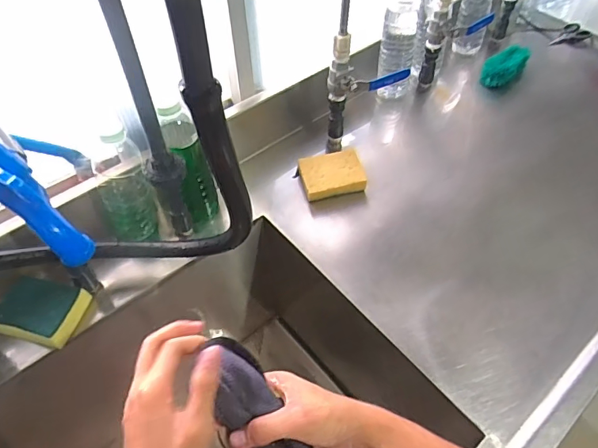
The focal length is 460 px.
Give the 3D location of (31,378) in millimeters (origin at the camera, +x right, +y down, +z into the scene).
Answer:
(-450, 261, 790)

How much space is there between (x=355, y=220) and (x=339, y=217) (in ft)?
0.086

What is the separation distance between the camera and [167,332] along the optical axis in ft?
1.368

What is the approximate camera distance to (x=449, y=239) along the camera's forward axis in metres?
0.670

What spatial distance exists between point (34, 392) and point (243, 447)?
0.582m

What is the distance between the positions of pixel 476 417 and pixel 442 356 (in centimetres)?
7.6

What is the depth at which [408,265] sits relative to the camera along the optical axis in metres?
0.650

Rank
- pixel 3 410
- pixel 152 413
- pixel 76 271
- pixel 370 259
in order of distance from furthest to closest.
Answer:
pixel 3 410 → pixel 370 259 → pixel 76 271 → pixel 152 413

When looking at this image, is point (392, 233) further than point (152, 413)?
Yes

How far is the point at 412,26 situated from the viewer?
0.778 meters

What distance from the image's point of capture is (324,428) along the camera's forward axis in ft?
1.231

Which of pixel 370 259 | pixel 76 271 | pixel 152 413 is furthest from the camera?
pixel 370 259

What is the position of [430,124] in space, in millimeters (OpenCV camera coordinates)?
(318, -242, 1094)

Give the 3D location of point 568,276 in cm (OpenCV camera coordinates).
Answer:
(37.9, 7.4, 63.4)

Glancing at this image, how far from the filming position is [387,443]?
0.389m

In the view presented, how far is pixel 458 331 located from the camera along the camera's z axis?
59.5 centimetres

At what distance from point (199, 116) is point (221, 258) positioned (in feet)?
2.469

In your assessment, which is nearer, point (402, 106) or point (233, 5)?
point (233, 5)

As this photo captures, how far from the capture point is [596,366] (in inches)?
21.44

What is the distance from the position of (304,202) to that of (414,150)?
12.01 inches

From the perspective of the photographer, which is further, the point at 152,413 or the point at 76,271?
the point at 76,271

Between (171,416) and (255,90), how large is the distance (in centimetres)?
57.7

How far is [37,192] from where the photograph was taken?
26.8 centimetres
